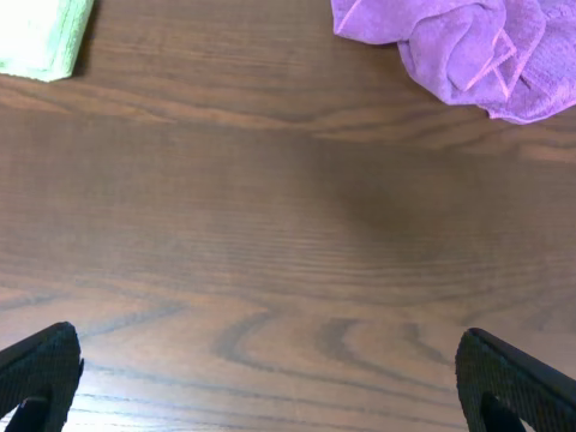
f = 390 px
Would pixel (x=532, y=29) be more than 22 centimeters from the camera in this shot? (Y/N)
Y.
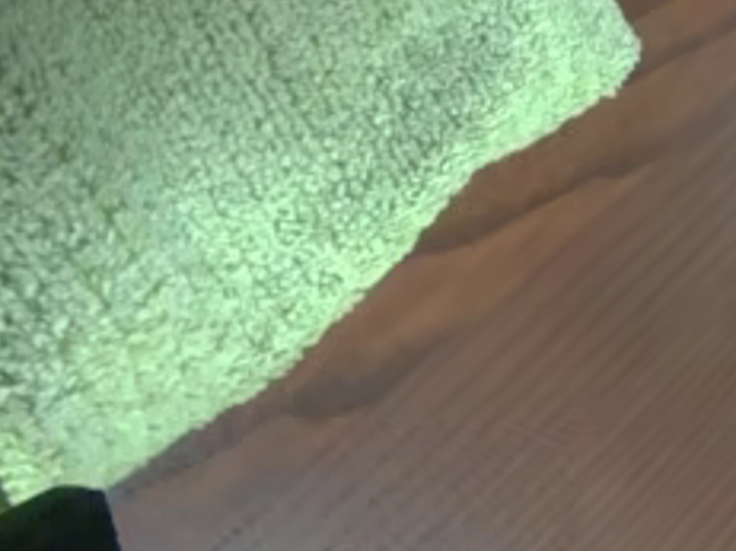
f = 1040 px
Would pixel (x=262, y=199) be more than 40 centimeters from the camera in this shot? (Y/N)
N.
